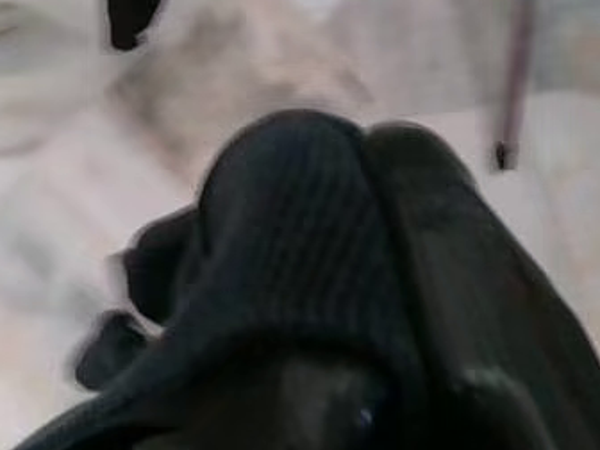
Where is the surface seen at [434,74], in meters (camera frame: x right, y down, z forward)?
(0.191, -0.216, 1.038)

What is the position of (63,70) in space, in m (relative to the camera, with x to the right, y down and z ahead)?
(-0.337, -0.220, 0.996)

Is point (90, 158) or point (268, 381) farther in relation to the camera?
point (90, 158)

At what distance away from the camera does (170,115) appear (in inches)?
38.07

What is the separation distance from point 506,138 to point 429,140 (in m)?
0.86

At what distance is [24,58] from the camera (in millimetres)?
1003

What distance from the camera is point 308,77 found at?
1018 mm

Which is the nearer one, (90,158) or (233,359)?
(233,359)

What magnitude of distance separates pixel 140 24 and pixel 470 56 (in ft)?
1.58

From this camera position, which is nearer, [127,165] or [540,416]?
[540,416]

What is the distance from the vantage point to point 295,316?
0.308 feet

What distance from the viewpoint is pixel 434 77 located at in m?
1.03

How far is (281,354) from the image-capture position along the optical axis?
94mm

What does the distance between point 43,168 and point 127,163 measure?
108 millimetres

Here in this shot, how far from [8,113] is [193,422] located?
3.128ft

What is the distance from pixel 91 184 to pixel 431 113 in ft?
1.53

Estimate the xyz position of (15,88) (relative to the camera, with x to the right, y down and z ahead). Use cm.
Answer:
(-39.8, -19.0, 97.2)

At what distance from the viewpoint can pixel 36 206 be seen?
0.88 m

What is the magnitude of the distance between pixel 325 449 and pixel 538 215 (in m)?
0.89

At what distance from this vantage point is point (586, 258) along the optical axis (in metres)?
0.91

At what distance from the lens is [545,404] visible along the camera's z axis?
0.09m
